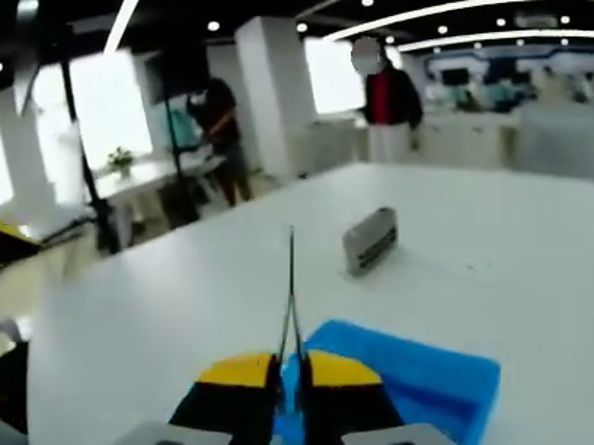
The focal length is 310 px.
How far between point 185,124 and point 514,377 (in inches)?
75.98

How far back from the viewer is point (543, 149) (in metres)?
1.088

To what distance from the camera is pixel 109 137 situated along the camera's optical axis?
3668mm

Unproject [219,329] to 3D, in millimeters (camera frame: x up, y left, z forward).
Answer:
(-142, 101, 381)

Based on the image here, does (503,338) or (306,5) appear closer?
(503,338)

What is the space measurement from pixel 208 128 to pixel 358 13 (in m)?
3.886

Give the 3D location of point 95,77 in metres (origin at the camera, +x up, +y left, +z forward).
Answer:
(1.997, 2.841, 3.305)

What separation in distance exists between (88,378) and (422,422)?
381mm

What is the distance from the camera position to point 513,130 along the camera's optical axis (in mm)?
2112

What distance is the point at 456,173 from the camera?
849mm

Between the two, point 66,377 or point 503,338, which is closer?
point 503,338

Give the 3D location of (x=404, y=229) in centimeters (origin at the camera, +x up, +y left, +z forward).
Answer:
(-1.5, -20.7, 57.2)

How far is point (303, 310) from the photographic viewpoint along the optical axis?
397mm

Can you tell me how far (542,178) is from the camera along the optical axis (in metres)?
0.669

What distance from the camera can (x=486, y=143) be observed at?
83.10 inches

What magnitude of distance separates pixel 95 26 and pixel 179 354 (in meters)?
4.307

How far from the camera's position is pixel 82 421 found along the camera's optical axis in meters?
0.224

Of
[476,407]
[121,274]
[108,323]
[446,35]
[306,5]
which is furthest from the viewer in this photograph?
[446,35]

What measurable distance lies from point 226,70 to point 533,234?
4983mm

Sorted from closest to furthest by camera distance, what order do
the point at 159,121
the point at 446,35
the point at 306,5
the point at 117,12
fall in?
the point at 117,12
the point at 306,5
the point at 159,121
the point at 446,35

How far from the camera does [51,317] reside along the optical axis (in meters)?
0.426

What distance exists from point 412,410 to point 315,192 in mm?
739

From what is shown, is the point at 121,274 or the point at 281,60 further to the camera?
the point at 281,60
